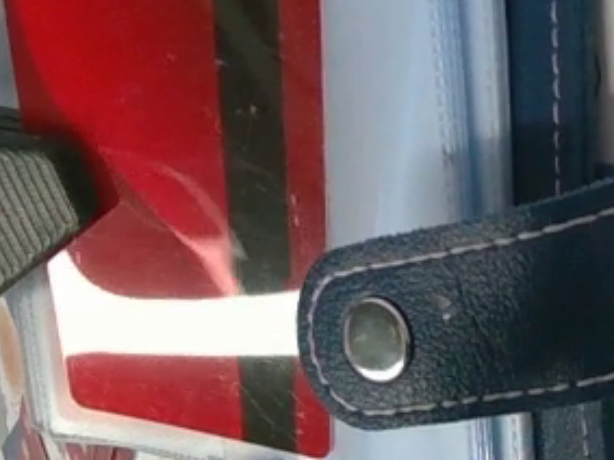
Query: Depth to the red card at (152, 87), please. Roughly is fine. Answer in a sentence.
Result: The depth of the red card at (152, 87) is 6 inches.
Query: Please give distance of the red card at (152, 87) from the spot at (5, 174). Roughly is fine. Answer in a sentence.
Result: A straight line from the red card at (152, 87) to the spot at (5, 174) would be 1 inch long.
Query: What's the 3D distance the spot at (14, 168) to the spot at (576, 152)? Roughly is fine. Answer in a sentence.
Result: From the spot at (14, 168) to the spot at (576, 152) it is 4 inches.
